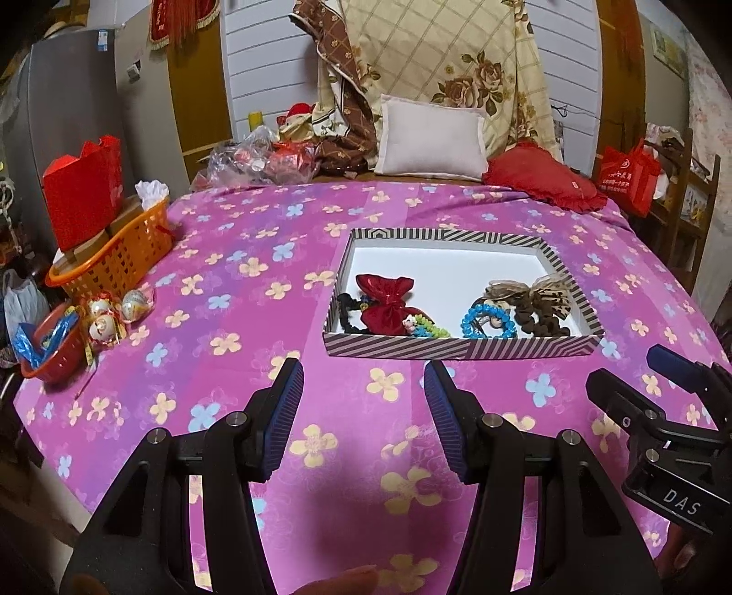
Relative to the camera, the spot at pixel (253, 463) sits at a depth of 6.4 centimetres.
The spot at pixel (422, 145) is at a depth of 87.2 centimetres.
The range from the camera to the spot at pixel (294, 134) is 95.5 centimetres.
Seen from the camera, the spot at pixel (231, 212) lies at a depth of 65.2 centimetres.
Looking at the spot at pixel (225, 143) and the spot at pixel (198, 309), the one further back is the spot at pixel (225, 143).
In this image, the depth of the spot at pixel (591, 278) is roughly 38.0 centimetres.
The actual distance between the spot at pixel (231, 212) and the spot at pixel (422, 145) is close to 67.4 centimetres.
